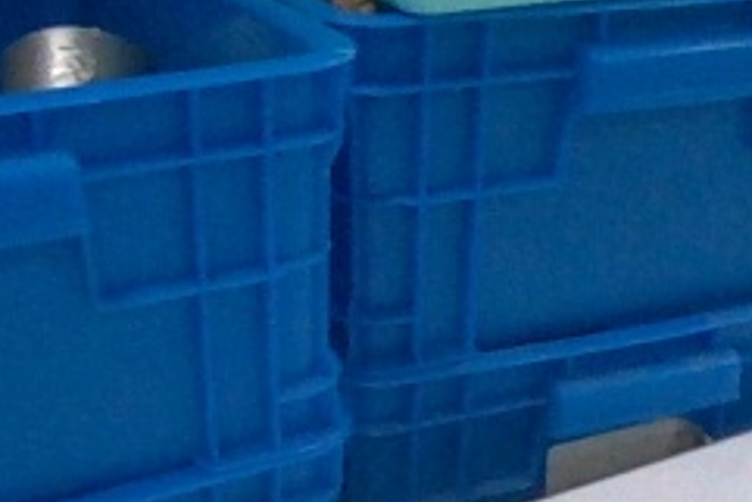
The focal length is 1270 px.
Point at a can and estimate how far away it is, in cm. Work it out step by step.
Position in the image: (70, 57)
Edge pixels: (5, 64), (135, 49)
Size in pixels = √((135 − 5)² + (64 − 49)²) = 131 px
Real size ≈ 6.2 cm
Depth = focal length × real size / size in pixels = 1270 × 6.2 / 131 = 60.1 cm
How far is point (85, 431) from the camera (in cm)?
45.9
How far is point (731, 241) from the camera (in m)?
0.610
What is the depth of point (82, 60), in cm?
59.5
